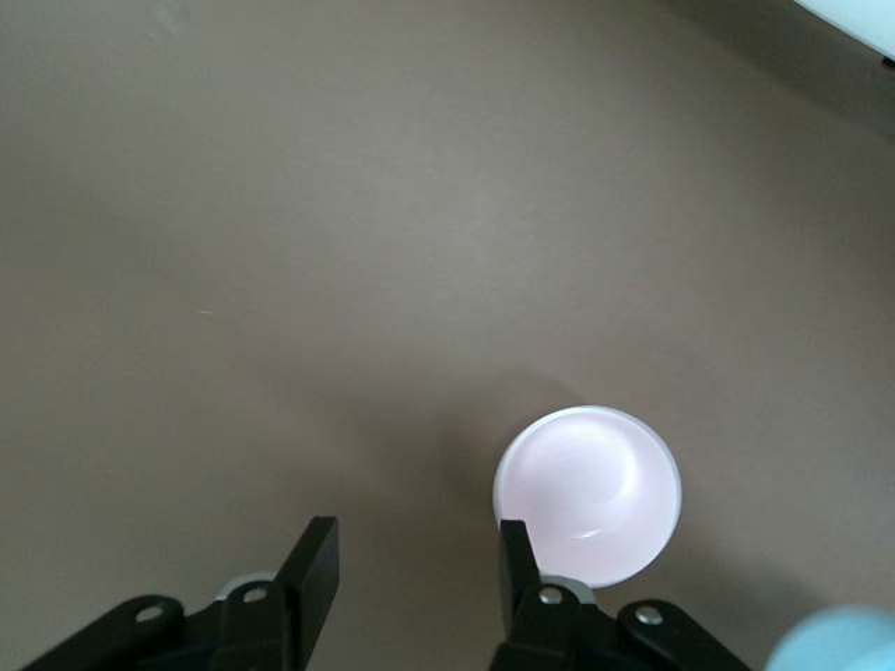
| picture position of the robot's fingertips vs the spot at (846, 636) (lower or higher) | higher |
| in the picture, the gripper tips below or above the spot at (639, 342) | below |
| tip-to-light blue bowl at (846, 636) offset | right: 30.1 centimetres; down: 17.5 centimetres; forward: 21.9 centimetres |
